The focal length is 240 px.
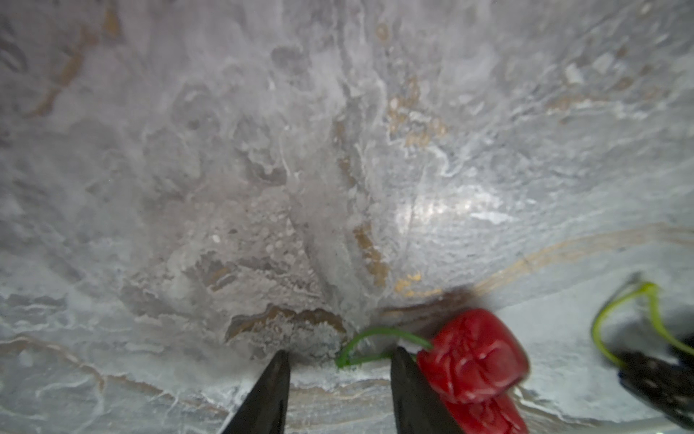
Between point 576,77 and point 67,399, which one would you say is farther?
point 67,399

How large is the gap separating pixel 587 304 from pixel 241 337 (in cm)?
13.1

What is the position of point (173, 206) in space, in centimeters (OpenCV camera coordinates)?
(-4.8, -0.5, 7.0)

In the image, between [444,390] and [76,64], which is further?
[444,390]

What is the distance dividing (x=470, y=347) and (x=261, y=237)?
7.6 cm

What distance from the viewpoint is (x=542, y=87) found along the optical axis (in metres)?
0.06

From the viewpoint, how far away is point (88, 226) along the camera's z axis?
0.07m

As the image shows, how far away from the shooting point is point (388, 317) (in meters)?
0.09

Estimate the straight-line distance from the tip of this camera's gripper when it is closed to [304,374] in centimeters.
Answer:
1.6

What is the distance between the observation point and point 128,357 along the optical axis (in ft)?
0.30

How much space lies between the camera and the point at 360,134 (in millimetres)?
65

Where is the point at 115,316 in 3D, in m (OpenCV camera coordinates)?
(-0.078, 0.030, 0.084)

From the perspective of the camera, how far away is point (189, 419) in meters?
0.11

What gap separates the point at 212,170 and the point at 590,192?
11.2 centimetres

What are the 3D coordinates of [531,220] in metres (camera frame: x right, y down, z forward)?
(0.061, -0.001, 0.077)

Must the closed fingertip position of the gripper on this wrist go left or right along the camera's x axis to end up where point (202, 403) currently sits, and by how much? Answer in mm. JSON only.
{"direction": "left", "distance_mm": 58}

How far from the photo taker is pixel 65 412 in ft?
0.34

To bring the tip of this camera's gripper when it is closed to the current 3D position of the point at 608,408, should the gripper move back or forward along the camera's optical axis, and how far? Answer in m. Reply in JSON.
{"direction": "forward", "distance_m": 0.025}

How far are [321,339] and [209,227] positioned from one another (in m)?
0.06

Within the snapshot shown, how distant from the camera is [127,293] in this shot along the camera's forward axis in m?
0.08

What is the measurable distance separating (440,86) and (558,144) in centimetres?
3.8

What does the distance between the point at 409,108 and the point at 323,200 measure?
0.03 metres

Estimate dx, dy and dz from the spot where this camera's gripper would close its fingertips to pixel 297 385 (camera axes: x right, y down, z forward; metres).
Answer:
(-0.017, 0.012, 0.008)

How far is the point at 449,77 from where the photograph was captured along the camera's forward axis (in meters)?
0.06
